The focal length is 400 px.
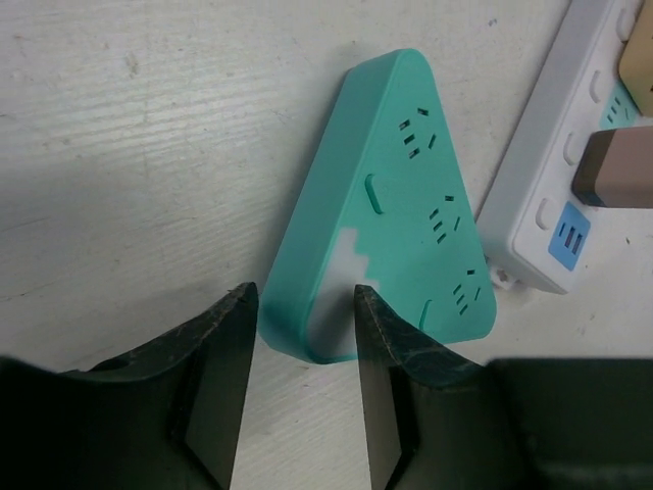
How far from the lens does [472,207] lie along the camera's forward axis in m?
0.243

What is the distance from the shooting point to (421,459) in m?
0.062

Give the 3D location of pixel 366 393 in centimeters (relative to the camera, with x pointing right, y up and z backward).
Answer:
(1.4, -4.3, -12.0)

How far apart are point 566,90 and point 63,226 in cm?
26.5

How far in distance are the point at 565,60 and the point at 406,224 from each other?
16.6cm

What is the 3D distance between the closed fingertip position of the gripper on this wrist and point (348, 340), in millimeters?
26

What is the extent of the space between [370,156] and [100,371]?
0.118 metres

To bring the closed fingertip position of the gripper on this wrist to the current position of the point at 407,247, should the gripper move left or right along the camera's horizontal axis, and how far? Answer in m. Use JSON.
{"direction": "right", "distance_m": 0.044}

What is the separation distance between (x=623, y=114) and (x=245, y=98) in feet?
0.798

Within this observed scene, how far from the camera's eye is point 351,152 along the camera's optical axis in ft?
0.515

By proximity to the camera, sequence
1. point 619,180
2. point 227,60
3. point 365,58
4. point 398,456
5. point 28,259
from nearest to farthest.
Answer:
point 398,456, point 28,259, point 227,60, point 365,58, point 619,180

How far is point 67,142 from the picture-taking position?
14.0 cm

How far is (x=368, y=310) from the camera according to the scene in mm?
115

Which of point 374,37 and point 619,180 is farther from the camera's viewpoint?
point 619,180

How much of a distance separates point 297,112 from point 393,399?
0.140 metres

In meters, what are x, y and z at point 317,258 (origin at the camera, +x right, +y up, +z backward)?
(0.000, -0.004, -0.145)

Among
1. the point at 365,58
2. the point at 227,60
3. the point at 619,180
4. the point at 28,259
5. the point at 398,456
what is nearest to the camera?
the point at 398,456

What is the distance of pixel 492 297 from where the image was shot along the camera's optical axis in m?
0.220

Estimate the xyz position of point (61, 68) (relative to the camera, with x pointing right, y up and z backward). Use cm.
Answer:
(-8.8, 6.2, -13.5)

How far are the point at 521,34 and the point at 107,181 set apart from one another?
0.245m

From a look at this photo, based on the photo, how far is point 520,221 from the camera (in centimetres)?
22.0

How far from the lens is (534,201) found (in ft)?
0.730

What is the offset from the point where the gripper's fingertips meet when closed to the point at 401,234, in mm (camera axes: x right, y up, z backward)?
(40, 23, -20)

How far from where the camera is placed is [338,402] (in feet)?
0.709

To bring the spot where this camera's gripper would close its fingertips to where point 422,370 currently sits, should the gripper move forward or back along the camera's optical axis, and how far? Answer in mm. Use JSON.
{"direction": "back", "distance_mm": 78}

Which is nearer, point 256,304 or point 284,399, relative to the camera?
point 256,304

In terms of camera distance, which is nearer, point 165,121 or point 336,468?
point 165,121
